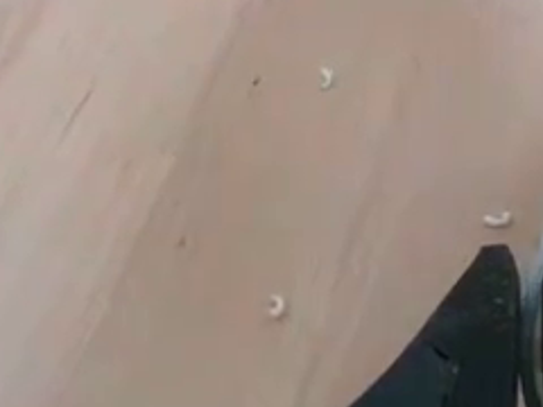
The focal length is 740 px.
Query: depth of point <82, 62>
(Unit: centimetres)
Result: 20.1
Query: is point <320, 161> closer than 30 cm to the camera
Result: Yes
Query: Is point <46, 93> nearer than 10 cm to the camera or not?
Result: No
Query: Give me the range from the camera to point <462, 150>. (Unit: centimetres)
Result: 18.5
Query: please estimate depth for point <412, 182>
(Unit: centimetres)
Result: 18.3
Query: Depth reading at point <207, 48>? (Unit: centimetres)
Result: 20.1
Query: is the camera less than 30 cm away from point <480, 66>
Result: Yes
